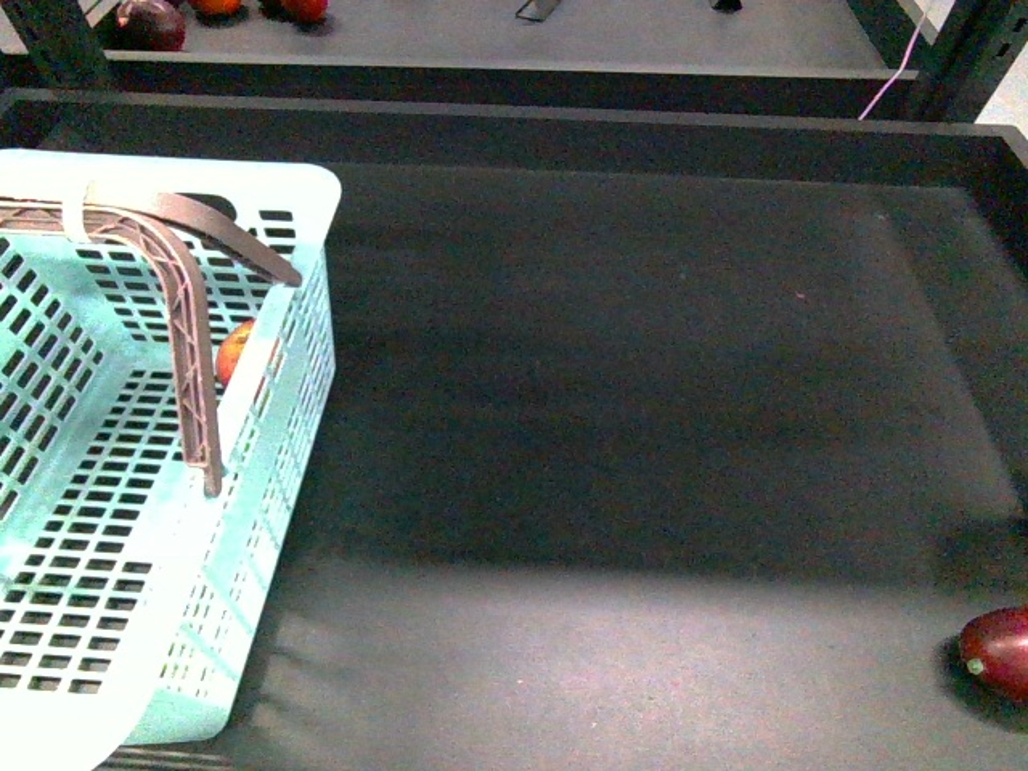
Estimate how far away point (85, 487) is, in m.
0.525
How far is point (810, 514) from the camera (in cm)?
56.5
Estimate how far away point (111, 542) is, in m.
0.507
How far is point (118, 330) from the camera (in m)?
0.613
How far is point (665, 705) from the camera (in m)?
0.429
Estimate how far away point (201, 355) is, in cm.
28.0
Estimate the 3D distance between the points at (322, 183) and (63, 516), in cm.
34.7
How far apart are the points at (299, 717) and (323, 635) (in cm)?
5.6
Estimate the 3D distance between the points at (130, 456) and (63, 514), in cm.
6.5
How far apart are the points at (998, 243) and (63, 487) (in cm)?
102.5
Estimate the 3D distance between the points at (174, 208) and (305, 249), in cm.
16.1
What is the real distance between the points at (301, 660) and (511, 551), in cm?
17.1
